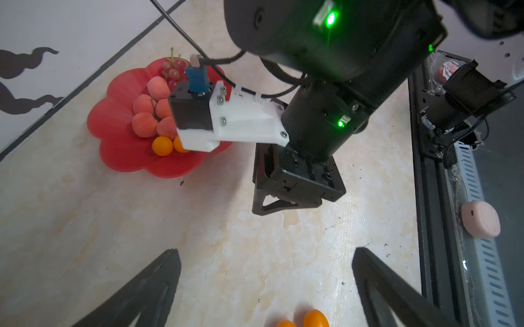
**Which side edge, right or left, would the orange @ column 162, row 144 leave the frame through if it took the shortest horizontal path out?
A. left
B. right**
A

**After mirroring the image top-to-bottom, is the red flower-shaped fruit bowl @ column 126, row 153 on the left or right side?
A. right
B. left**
B

